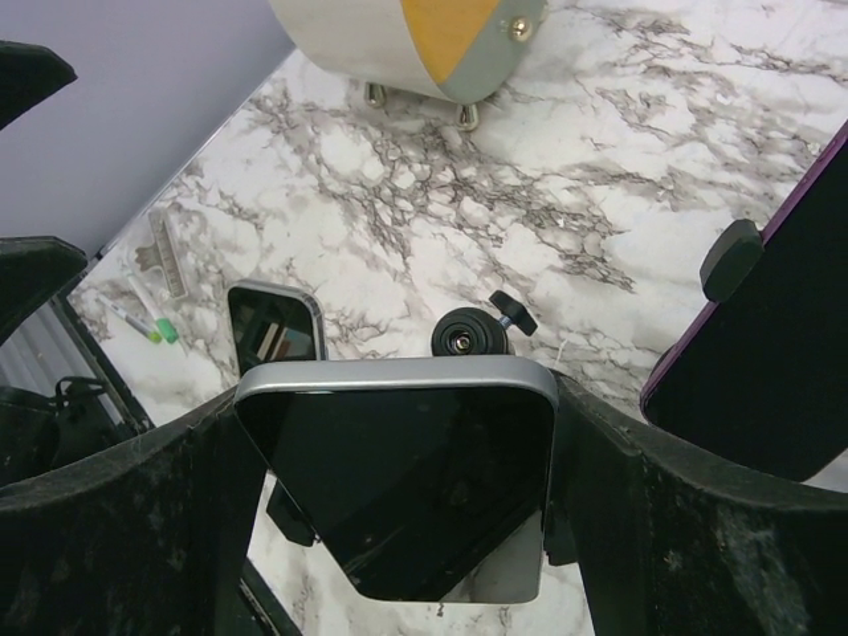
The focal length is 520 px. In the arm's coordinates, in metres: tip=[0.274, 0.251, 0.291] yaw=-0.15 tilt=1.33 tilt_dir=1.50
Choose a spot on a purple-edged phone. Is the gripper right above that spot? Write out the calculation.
Purple-edged phone: at (751, 384)
Going straight down, the gripper lands at: (536, 498)
Error right in the image ≈ 0.107 m
Error up in the image ≈ 0.012 m
Image right, in the arm's axes = (cos(yaw), sin(yaw)) = (cos(-0.15), sin(-0.15)) = (0.989, -0.149)
Image up, in the arm's axes = (-sin(yaw), cos(yaw)) = (0.149, 0.989)
Move = error right × image right + error up × image up = 0.107 × (0.989, -0.149) + 0.012 × (0.149, 0.989) = (0.108, -0.004) m
New position = tip + move = (0.274, 0.251) + (0.108, -0.004) = (0.382, 0.247) m
Length of the move = √(0.108² + (-0.004)²) = 0.108 m
Lined up (within 0.02 m)? 0.108 ≥ 0.02, so no
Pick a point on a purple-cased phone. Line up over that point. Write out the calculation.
Purple-cased phone: at (808, 179)
Going straight down, the gripper lands at: (536, 498)
Error right in the image ≈ 0.122 m
Error up in the image ≈ 0.057 m
Image right, in the arm's axes = (cos(yaw), sin(yaw)) = (cos(-0.15), sin(-0.15)) = (0.989, -0.149)
Image up, in the arm's axes = (-sin(yaw), cos(yaw)) = (0.149, 0.989)
Move = error right × image right + error up × image up = 0.122 × (0.989, -0.149) + 0.057 × (0.149, 0.989) = (0.129, 0.038) m
New position = tip + move = (0.274, 0.251) + (0.129, 0.038) = (0.403, 0.289) m
Length of the move = √(0.129² + 0.038²) = 0.134 m
Lined up before moving (within 0.02 m)? 0.134 ≥ 0.02, so no
